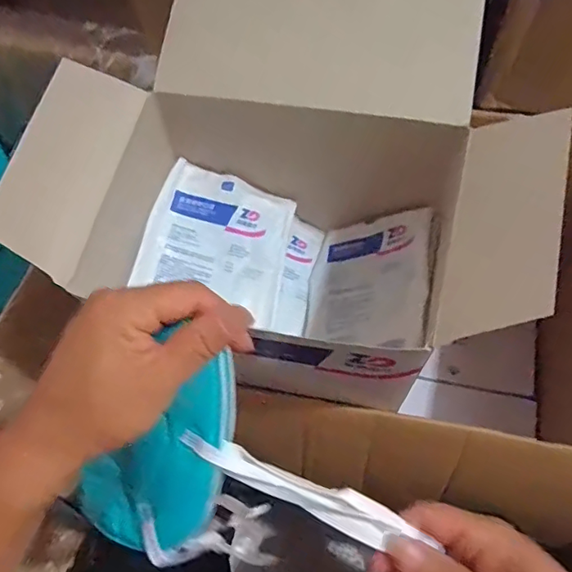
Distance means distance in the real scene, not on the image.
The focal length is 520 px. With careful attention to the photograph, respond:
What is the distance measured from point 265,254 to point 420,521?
0.315 metres

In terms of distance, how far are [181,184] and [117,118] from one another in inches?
3.80

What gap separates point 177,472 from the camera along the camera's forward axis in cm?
24.4

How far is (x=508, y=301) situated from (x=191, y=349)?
0.681ft

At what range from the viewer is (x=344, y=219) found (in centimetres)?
56.3

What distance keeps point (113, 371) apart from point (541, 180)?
0.299m

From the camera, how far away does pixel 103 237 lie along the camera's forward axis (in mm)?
418

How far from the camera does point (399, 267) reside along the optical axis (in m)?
0.501

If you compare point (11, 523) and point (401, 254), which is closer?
point (11, 523)

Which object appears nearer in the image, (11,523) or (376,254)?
(11,523)

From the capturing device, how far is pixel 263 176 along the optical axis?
0.523 meters

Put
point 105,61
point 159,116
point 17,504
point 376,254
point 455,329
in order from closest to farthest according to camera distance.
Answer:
point 17,504 < point 455,329 < point 159,116 < point 376,254 < point 105,61

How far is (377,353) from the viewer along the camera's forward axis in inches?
14.33

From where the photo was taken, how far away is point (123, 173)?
437mm

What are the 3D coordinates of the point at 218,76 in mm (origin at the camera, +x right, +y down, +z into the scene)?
(-59, -180, 486)

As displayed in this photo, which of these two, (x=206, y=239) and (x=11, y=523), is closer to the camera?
(x=11, y=523)

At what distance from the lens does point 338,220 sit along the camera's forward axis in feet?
1.864

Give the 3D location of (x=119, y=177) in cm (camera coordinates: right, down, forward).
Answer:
(-13.4, -8.5, 43.2)

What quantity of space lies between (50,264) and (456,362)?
695mm

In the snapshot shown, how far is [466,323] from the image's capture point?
0.340 m

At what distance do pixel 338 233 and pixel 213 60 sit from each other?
20.5cm

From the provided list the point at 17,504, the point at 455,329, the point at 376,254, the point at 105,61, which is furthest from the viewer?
the point at 105,61

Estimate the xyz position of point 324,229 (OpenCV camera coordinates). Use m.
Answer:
(0.042, -0.058, 0.582)
